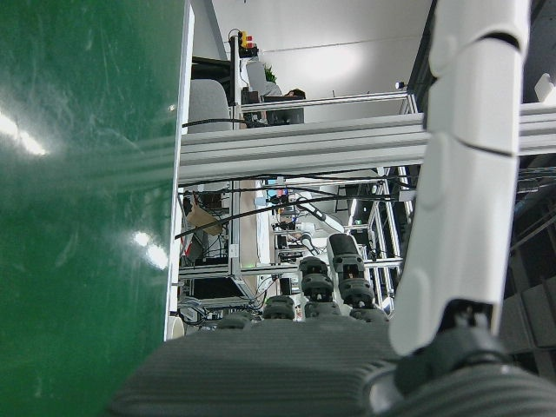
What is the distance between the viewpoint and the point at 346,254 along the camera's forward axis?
0.249m

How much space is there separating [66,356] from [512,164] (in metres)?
0.181

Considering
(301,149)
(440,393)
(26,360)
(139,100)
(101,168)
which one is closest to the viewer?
(440,393)

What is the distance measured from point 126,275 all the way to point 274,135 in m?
0.344

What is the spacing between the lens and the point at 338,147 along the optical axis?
1.727 ft

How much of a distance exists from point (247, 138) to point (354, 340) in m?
0.461

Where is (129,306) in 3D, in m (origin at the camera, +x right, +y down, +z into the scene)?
(-0.090, 0.057, 0.243)

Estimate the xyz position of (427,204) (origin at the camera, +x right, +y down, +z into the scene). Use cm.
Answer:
(3.2, -0.1, 8.7)

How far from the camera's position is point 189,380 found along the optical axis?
8.1 centimetres

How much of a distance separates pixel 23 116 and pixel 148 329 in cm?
16.5

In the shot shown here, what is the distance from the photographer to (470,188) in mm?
81

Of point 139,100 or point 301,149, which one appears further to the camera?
point 301,149

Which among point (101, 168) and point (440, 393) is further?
point (101, 168)

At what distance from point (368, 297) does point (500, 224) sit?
150mm

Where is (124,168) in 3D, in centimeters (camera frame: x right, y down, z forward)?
(-9.5, -2.6, 24.7)

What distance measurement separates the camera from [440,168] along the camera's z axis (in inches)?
3.39

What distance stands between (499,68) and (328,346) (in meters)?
0.076

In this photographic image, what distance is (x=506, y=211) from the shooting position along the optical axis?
0.242 feet

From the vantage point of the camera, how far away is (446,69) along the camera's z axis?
0.307ft

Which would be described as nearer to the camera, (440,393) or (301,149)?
(440,393)

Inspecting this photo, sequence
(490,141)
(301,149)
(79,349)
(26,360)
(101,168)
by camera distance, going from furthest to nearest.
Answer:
(301,149) → (101,168) → (79,349) → (26,360) → (490,141)

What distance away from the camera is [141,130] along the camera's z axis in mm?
281

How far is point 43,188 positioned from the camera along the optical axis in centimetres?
16.4
